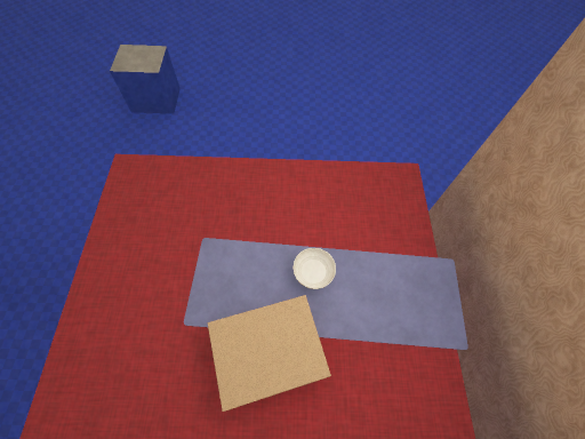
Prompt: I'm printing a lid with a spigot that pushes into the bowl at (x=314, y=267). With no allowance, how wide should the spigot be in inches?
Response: 4 in.

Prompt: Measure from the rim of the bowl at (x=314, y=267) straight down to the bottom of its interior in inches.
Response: 1 in.

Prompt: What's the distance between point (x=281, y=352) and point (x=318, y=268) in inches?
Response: 10 in.

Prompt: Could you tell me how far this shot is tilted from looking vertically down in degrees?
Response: 28 deg.

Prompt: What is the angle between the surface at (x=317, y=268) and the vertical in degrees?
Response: 89 deg.

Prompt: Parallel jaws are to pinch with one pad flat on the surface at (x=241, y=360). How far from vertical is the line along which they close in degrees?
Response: 0 deg.

